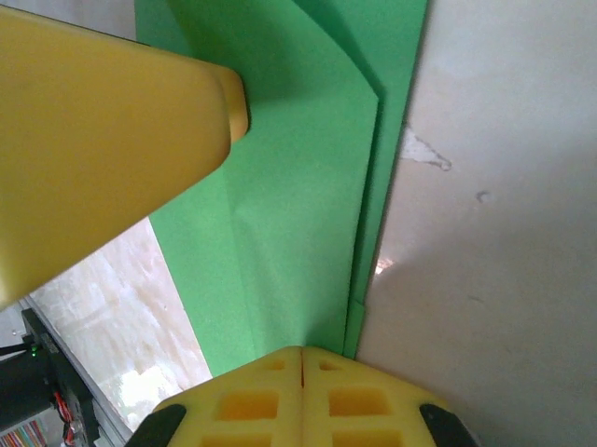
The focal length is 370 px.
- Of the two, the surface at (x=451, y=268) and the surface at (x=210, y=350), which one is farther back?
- The surface at (x=210, y=350).
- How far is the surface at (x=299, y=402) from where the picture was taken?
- 6 centimeters.
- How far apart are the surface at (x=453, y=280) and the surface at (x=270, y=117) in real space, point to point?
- 5 centimeters.
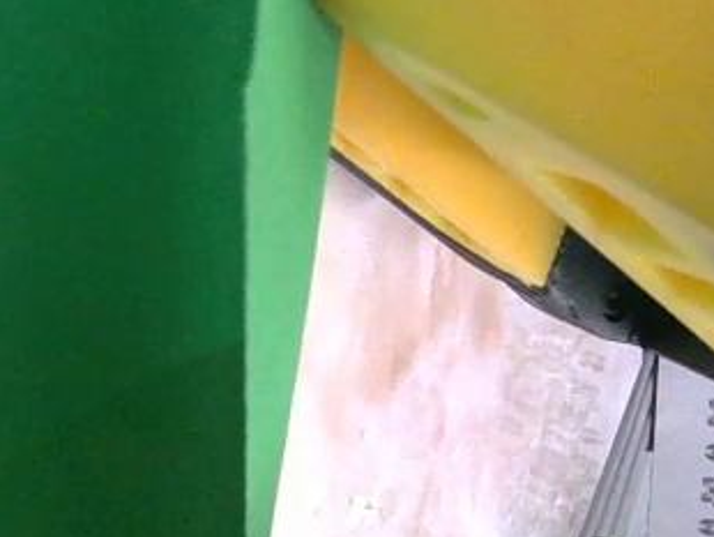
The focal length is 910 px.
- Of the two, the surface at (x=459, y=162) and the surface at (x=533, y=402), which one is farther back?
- The surface at (x=533, y=402).
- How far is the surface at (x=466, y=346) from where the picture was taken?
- 22 centimeters.
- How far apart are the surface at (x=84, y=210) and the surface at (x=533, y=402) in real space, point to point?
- 24 centimeters.
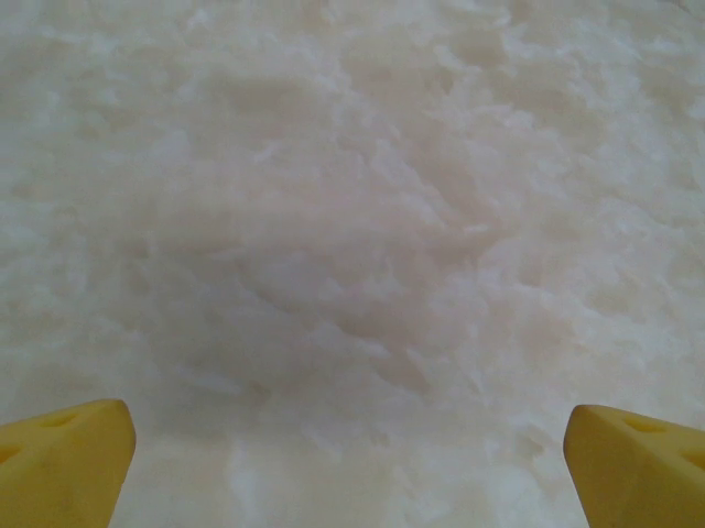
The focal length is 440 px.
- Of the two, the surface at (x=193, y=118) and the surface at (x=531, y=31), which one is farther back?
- The surface at (x=531, y=31).
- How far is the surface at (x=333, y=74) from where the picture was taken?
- 26 centimeters.
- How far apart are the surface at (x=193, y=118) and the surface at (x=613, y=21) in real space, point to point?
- 30 centimeters.
